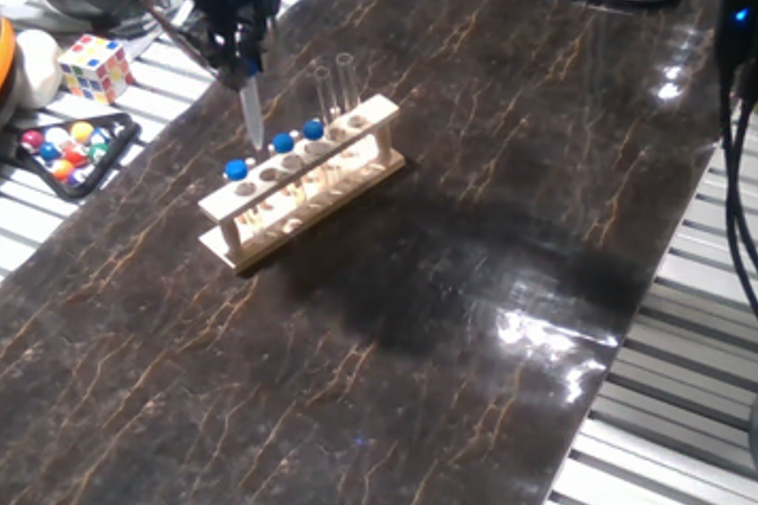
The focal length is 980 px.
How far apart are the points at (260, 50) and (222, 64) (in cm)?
4.5
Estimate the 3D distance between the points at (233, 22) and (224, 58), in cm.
3.6
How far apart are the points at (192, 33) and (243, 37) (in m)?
0.10
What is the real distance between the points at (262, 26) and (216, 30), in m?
0.05
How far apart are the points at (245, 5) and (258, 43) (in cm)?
4.7
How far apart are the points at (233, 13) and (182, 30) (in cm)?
5.2
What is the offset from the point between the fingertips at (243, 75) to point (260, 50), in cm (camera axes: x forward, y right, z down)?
-1.4, 1.8, -2.0
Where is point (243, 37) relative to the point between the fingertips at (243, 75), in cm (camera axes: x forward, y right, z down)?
-1.5, 0.3, -3.1
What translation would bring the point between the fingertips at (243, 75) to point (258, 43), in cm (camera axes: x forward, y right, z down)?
-2.0, 1.8, -2.4
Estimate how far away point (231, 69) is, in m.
0.86
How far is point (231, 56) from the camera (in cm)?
84.1
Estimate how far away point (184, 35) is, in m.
0.78
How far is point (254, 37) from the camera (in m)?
0.87
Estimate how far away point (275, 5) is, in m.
0.86
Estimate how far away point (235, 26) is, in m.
0.82
